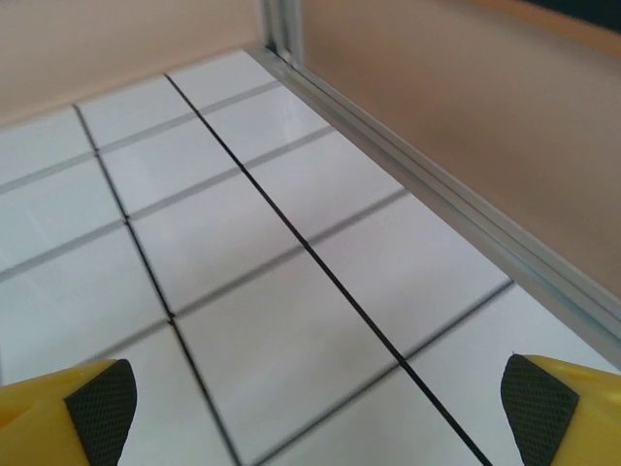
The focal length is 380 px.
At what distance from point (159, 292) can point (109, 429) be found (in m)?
0.178

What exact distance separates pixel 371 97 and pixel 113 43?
285 mm

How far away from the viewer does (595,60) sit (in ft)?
0.725

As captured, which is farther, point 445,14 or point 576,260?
point 445,14

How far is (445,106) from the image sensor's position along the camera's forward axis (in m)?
0.317

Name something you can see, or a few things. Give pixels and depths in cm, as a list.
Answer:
- metal rail [456, 208]: 28.5 cm

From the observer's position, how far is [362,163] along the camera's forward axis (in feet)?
1.058

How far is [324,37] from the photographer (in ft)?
1.415

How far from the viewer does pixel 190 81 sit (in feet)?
1.390

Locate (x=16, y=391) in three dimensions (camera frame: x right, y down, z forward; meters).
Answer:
(-0.058, 0.030, 0.075)

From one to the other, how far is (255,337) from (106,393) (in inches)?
5.87

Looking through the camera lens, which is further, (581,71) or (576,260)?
(576,260)

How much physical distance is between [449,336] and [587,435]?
0.162 metres

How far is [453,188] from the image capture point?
0.973 feet

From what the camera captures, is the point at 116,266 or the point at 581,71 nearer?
the point at 581,71

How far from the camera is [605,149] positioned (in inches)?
9.08

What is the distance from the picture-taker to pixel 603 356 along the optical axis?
0.211 meters

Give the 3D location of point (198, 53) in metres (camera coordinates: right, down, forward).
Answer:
(-0.136, -0.222, 0.462)
